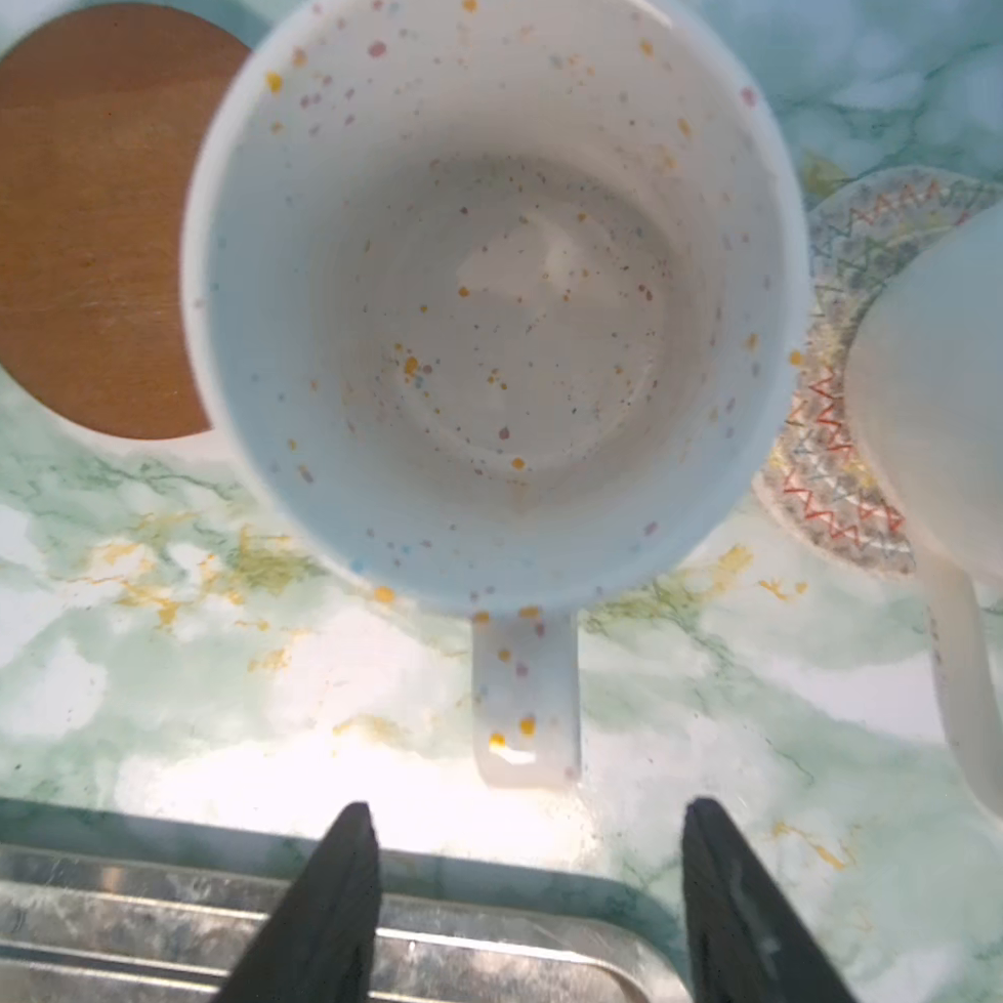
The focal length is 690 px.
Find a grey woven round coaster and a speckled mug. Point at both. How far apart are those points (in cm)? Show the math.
Grey woven round coaster: at (892, 213), depth ≈ 18.6 cm
Speckled mug: at (496, 286), depth ≈ 18.8 cm
Offset across the image ≈ 10.8 cm
Depth offset = 18.8 - 18.6 = 0.2 cm
Total distance = √(offset across the image² + depth offset²) = √(10.8² + 0.2²) = 10.8 cm
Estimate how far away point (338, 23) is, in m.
0.093
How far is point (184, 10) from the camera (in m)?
0.193
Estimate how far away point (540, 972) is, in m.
0.217
